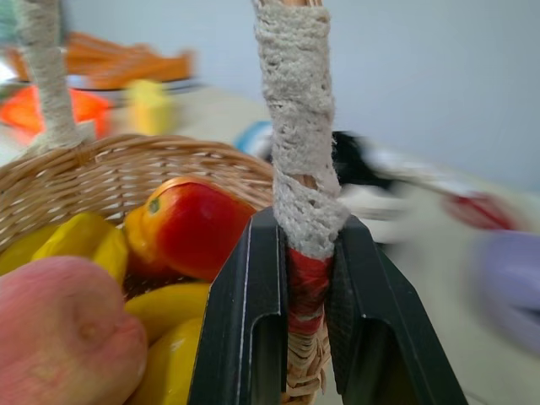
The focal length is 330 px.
Q1. Estimate how far from the lens pixel (x=305, y=257) is. Report lengths in metres. Answer in JSON.
A1. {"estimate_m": 0.071}

Q2. Pixel (x=262, y=224) is how far from the camera? Report lengths in metres. Answer in JSON.
A2. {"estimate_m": 0.074}

Q3. Could you estimate how far pixel (x=308, y=169) is from the camera? Report lengths in metres. Answer in JSON.
A3. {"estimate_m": 0.069}

Q4. Figure out whether pixel (x=37, y=369) or pixel (x=374, y=288) is nearer the camera. Answer in JSON.
A4. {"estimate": "pixel (x=374, y=288)"}

Q5. In this picture, how far from the camera is pixel (x=293, y=48)? Report lengths in metres. Answer in JSON.
A5. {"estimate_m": 0.065}

Q6. Taking depth into account, what's the distance between pixel (x=37, y=369) and pixel (x=262, y=224)? Report lengths in metres. Answer in JSON.
A6. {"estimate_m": 0.097}

Q7. Give me the range from the camera to pixel (x=335, y=196). Report lengths in metres. Answer in JSON.
A7. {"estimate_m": 0.071}

Q8. How much distance lies between pixel (x=374, y=288) and pixel (x=305, y=257), point to point? Report lengths in metres. Answer in JSON.
A8. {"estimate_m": 0.016}

